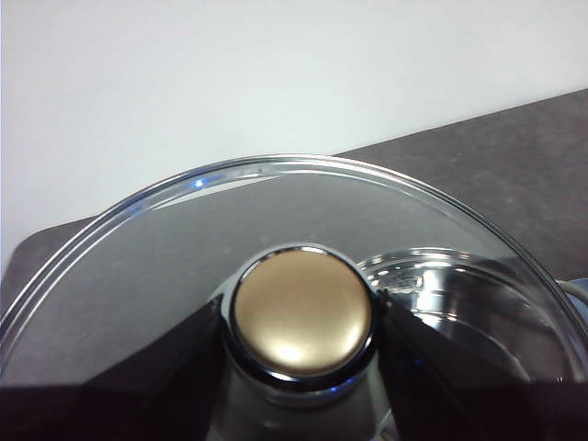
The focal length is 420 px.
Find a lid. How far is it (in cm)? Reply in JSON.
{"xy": [517, 325], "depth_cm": 18.0}
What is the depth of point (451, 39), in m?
0.83
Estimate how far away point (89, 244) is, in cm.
19.4
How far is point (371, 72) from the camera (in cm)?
82.2
